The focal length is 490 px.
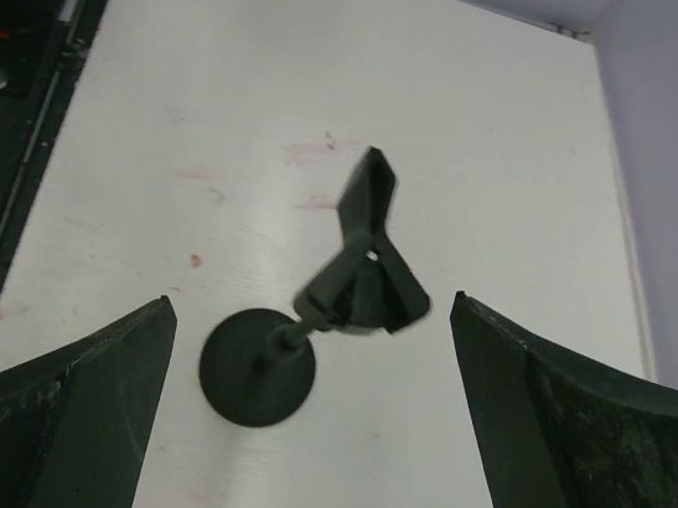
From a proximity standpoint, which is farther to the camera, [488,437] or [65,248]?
[65,248]

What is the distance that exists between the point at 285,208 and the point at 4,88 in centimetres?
30.8

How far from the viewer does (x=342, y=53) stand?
24.76 inches

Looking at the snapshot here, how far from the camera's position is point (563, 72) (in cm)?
74.7

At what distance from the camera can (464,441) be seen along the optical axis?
1.645ft

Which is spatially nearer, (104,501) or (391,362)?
(104,501)

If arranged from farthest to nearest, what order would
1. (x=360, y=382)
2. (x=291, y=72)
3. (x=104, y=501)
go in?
(x=291, y=72) > (x=360, y=382) > (x=104, y=501)

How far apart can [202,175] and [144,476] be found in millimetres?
293

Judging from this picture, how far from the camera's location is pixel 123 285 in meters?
0.46

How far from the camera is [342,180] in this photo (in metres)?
0.56

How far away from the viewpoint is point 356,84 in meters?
0.62

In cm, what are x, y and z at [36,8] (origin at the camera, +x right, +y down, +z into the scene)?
(-31.4, -25.5, 49.0)

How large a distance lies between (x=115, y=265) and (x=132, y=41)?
0.886 ft

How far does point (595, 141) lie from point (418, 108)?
28.7 cm

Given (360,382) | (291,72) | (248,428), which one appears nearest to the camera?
(248,428)

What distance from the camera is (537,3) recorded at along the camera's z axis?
790 mm

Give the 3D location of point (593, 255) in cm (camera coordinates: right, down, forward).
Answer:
(33.2, 0.2, 63.7)

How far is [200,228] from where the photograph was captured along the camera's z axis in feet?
1.62

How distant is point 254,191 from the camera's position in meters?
0.53

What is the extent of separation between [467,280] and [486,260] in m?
0.04

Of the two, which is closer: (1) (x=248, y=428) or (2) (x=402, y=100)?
(1) (x=248, y=428)

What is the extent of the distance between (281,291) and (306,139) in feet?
0.62

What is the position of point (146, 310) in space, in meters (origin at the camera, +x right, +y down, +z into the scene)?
(-0.053, 0.015, 0.133)
